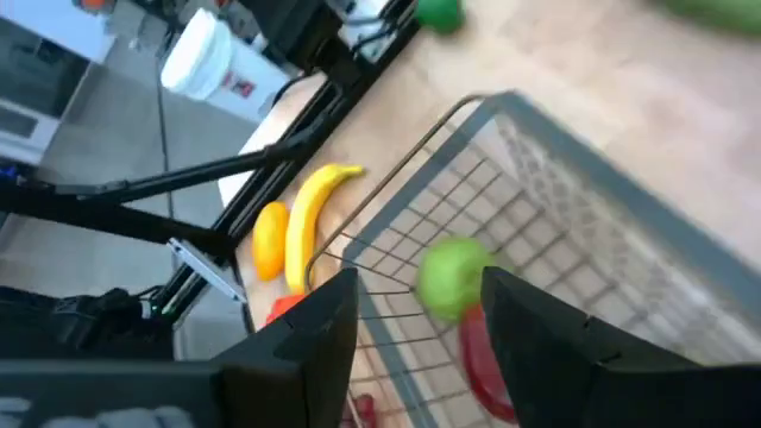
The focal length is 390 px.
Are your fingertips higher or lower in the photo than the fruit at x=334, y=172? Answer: lower
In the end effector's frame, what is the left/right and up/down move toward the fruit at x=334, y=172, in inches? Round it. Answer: left 3 / down 3
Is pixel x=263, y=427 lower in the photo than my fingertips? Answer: yes
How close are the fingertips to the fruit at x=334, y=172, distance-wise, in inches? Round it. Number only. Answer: 17
